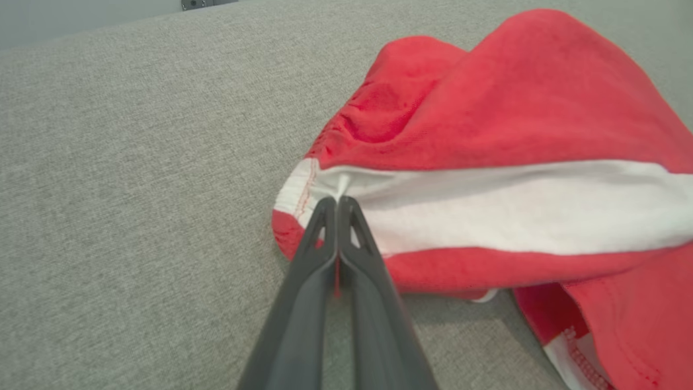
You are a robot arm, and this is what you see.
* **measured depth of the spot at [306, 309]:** 2.6 in
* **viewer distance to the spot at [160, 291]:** 4.6 in
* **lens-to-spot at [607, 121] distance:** 5.5 in
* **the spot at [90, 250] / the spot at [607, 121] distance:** 8.6 in
